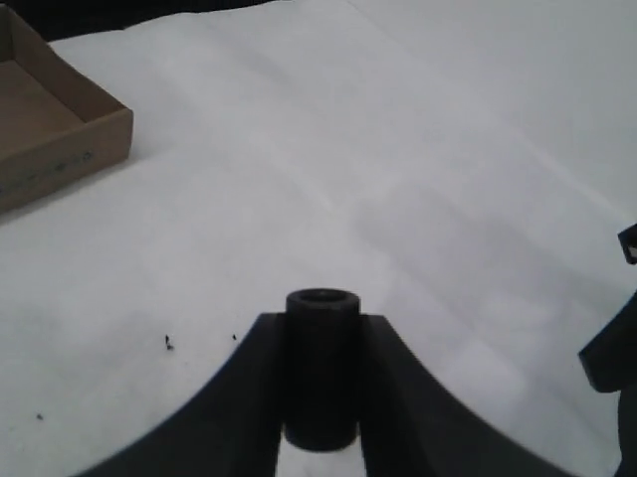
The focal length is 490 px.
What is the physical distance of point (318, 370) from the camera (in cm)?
10.6

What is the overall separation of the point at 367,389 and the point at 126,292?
26.2cm

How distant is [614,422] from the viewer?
404mm

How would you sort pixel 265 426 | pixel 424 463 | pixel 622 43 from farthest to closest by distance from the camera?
pixel 622 43 → pixel 265 426 → pixel 424 463

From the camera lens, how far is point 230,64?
1.765ft

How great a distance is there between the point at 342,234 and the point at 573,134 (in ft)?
1.29

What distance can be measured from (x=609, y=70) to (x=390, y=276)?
1.294 ft

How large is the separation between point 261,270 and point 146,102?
0.20 m

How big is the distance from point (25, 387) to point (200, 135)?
0.25 m

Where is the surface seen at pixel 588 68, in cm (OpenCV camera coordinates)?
(32.3, -18.0, 59.6)

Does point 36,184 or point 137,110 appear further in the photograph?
point 137,110

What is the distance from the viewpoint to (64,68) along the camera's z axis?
0.38m

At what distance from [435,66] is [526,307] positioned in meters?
0.39

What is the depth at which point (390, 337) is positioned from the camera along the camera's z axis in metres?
0.10

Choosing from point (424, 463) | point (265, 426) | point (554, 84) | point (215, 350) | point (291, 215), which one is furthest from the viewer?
point (554, 84)

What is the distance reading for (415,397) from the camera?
8.0 centimetres

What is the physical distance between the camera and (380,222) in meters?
0.46

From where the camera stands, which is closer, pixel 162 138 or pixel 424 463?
pixel 424 463

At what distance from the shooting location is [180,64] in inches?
19.88

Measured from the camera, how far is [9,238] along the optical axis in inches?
12.56

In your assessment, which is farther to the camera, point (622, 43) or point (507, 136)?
point (507, 136)

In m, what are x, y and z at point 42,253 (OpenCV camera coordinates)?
(-0.178, 0.024, 0.320)

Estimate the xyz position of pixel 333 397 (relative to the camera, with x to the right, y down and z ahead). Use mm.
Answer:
(3, 39, 107)
